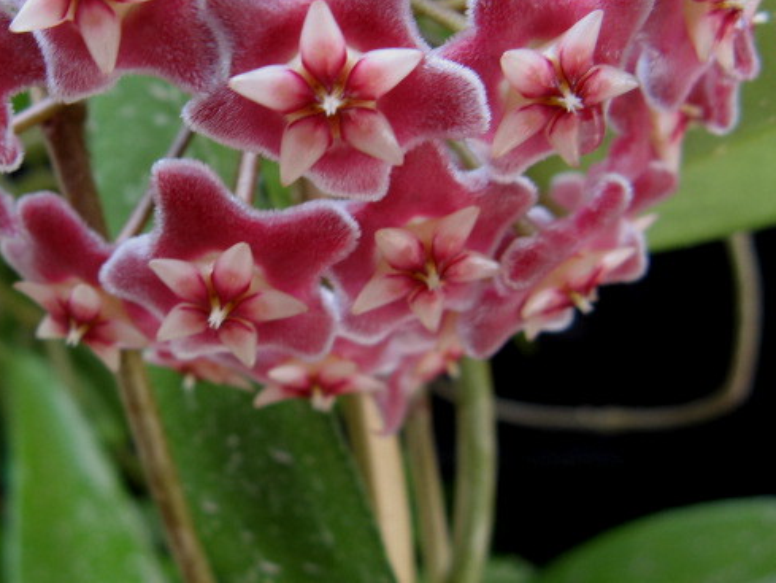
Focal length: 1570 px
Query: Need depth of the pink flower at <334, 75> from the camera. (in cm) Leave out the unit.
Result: 7.7
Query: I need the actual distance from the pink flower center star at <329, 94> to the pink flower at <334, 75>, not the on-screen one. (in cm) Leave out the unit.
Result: 0.1
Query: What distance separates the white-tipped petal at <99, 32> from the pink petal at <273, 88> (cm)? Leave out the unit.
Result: 0.9
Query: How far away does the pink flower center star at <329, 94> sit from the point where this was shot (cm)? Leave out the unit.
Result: 7.7
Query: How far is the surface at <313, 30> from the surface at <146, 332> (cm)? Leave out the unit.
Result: 2.3
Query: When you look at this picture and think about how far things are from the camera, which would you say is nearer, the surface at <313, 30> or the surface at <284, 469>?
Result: surface at <313, 30>
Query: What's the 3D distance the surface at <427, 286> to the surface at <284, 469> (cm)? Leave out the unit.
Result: 2.6
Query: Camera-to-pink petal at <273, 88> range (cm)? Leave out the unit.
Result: 7.6
